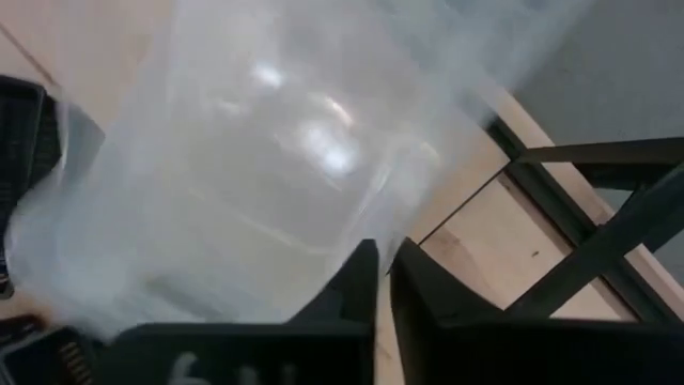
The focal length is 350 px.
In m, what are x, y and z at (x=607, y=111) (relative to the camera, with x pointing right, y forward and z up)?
(0.818, 1.070, 0.256)

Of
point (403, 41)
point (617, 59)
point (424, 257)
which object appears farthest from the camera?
point (617, 59)

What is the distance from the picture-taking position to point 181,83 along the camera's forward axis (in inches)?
10.82

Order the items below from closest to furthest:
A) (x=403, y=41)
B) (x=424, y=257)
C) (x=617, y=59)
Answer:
(x=424, y=257) < (x=403, y=41) < (x=617, y=59)

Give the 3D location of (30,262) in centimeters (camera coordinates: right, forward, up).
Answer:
(-26.1, 28.4, -5.7)

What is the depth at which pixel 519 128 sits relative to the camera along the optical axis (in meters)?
0.269

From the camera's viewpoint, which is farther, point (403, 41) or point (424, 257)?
point (403, 41)

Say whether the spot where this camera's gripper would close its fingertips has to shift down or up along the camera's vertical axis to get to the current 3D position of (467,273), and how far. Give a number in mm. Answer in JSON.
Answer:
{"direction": "down", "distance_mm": 45}

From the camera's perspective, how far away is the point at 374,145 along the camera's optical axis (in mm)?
267

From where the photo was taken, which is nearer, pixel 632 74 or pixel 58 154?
pixel 58 154

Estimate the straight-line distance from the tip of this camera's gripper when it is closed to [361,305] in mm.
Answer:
46

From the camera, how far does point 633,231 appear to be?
0.435ft

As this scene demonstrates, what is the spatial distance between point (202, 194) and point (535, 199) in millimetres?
267

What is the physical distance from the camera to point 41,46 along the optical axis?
9.70 inches

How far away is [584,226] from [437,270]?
0.245 meters

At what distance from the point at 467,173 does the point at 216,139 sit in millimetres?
201

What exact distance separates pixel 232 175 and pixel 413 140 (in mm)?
146

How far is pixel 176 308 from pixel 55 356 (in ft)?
0.381

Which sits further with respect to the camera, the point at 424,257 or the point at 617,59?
the point at 617,59

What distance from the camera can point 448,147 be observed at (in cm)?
26.6

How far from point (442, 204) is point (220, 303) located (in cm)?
19.7

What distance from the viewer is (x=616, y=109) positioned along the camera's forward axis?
42.09 inches

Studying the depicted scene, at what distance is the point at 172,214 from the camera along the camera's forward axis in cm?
28.6

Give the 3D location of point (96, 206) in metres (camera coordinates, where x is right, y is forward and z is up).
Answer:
(-0.210, 0.290, -0.011)

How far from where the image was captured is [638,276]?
10.65 inches

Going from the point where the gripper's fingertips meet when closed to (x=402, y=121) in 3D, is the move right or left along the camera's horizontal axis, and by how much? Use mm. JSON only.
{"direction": "right", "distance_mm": 33}

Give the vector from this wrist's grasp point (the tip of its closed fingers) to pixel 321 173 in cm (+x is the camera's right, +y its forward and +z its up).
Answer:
(-2.9, 16.2, 3.4)
